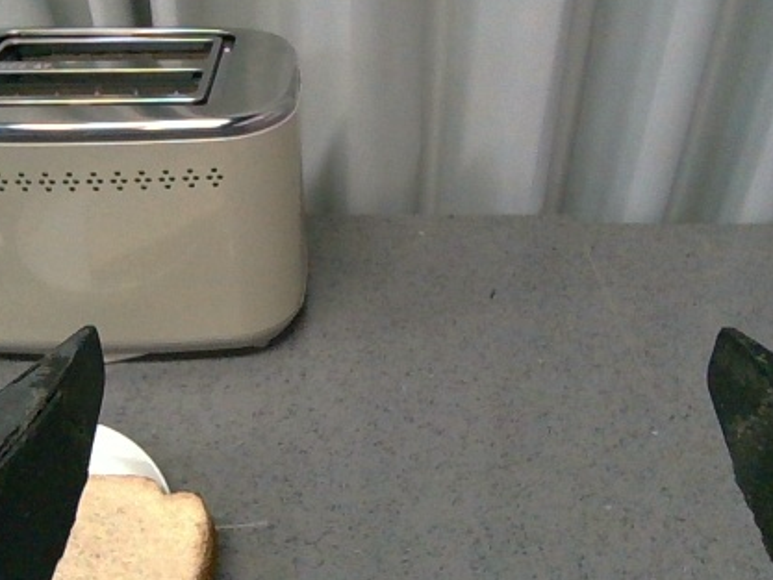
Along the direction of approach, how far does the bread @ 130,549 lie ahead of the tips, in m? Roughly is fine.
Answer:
That'd be 0.14 m.
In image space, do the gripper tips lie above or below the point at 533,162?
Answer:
The gripper tips appear below the point at 533,162 in the photo.
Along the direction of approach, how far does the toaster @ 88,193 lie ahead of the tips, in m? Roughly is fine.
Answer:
That'd be 0.28 m.
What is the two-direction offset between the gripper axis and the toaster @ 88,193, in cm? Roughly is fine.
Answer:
You'd move 14 cm left and 14 cm down.
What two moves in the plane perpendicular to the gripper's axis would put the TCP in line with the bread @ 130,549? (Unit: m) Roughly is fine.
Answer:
Move the gripper 0.10 m left and 0.25 m down.
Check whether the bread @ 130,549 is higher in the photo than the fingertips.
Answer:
No.
